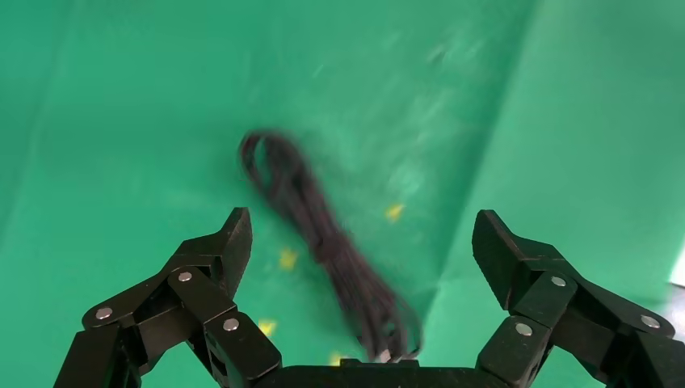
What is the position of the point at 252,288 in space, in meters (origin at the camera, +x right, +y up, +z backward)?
(-0.069, -0.068, -0.266)

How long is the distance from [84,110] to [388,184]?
0.246m

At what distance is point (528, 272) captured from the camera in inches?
4.39

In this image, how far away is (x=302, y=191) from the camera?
258 mm

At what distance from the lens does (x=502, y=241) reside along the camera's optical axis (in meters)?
0.127

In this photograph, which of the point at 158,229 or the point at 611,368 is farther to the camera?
the point at 158,229

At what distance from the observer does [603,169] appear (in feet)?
0.814

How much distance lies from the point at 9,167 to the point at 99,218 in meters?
0.087

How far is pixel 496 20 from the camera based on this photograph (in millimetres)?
253

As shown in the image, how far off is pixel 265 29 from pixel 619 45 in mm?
257

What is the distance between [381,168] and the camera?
0.258 metres

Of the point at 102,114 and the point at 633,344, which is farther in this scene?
the point at 102,114

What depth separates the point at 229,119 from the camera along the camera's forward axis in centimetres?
26.7

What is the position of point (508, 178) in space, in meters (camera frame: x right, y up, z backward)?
(0.119, 0.014, -0.252)

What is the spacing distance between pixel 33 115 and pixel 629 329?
385 mm

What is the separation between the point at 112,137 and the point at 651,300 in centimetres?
41.7

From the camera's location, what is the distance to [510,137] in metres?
0.252

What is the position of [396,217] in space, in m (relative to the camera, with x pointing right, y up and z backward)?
(0.038, -0.014, -0.258)

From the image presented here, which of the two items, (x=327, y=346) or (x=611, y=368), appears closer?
(x=611, y=368)

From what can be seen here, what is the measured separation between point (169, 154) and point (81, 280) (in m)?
0.123

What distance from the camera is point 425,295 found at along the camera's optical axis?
0.256 metres
